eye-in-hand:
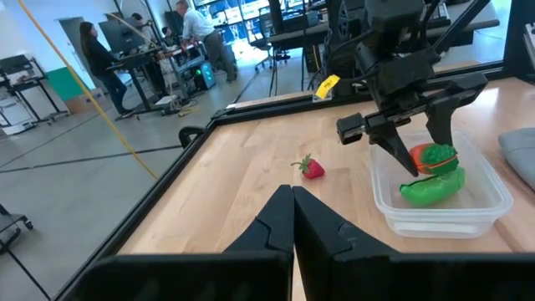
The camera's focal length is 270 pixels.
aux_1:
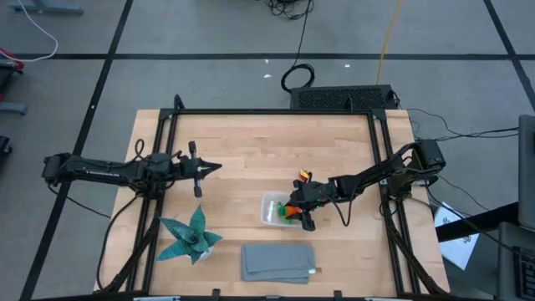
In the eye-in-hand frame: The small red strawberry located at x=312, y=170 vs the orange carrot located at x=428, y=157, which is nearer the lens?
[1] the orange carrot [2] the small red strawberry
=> 1
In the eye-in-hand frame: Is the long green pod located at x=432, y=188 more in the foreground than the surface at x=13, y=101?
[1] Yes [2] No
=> 1
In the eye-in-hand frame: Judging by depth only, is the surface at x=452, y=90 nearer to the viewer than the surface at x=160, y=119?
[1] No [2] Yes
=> 2
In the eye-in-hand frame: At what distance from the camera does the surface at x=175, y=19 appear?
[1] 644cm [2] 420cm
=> 2
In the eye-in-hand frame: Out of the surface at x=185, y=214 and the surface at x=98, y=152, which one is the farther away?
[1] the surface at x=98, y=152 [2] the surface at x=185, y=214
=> 1
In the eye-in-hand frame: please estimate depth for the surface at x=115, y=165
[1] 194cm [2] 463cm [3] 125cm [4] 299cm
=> 4
